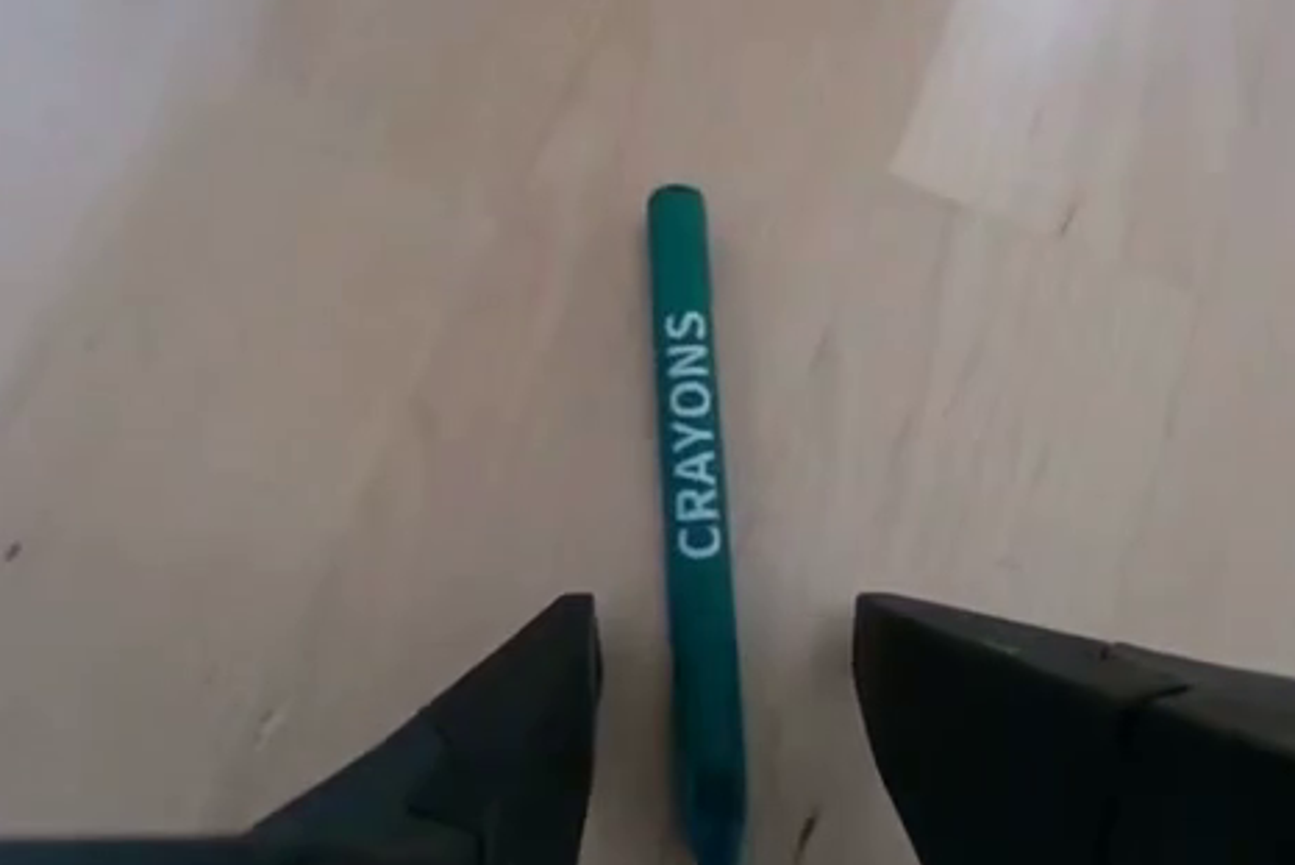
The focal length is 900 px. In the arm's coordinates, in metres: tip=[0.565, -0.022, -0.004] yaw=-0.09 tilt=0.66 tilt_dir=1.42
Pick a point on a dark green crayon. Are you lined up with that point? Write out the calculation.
Dark green crayon: pixel (696, 496)
Spot straight below the gripper: (740, 641)
Offset right in the picture ≈ -0.006 m
Offset up in the picture ≈ 0.018 m
Picture right, in the arm's axes = (cos(yaw), sin(yaw)) = (cos(-0.09), sin(-0.09)) = (0.996, -0.090)
Picture up, in the arm's axes = (-sin(yaw), cos(yaw)) = (0.090, 0.996)
Move = offset right × picture right + offset up × picture up = -0.006 × (0.996, -0.090) + 0.018 × (0.090, 0.996) = (-0.004, 0.018) m
Goal = tip + move = (0.565, -0.022) + (-0.004, 0.018) = (0.561, -0.004) m
Distance to move = √((-0.004)² + 0.018²) = 0.018 m
Lined up (within 0.02 m)? 0.018 < 0.02, so yes
